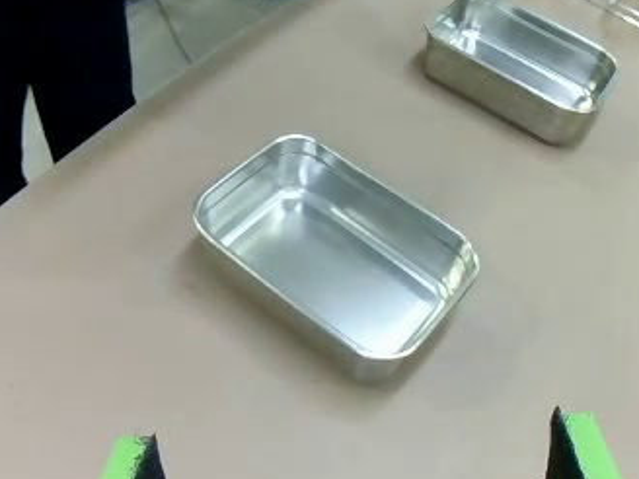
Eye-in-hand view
Camera distance of the point at (121, 429)? Roughly is fine. Answer in a sentence.
It's about 441 millimetres away.
In terms of depth, which comes first from the camera: the point at (28, 123) or the point at (100, 337)? Answer in a sentence.
It looks like the point at (100, 337) is nearer.
What is the distance between the camera and the point at (260, 0)? Roughly is fine. Answer in a sentence.
It's 2296 millimetres away.
depth of the point at (528, 374)
Roughly is fine. Tell me briefly.
500 millimetres or so.
Of the point at (569, 254) and the point at (223, 36), is the latter farther from the camera? (Y/N)
Y
